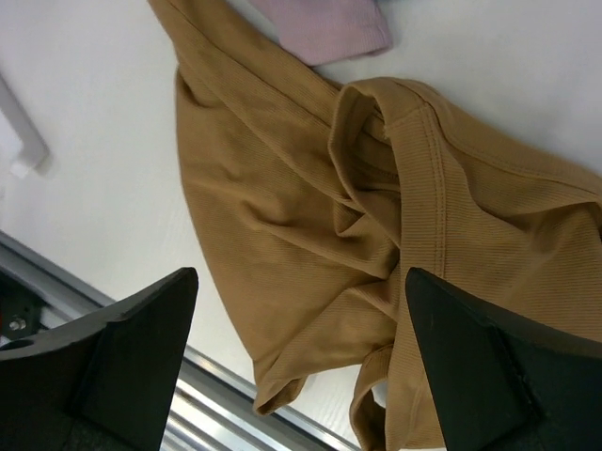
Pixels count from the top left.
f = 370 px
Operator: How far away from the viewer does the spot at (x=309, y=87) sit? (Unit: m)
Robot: 0.246
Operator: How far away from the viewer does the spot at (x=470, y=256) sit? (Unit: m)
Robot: 0.196
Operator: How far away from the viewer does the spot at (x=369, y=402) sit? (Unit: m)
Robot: 0.252
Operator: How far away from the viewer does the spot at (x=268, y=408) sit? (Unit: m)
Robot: 0.280
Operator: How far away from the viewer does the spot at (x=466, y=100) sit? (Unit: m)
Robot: 0.229
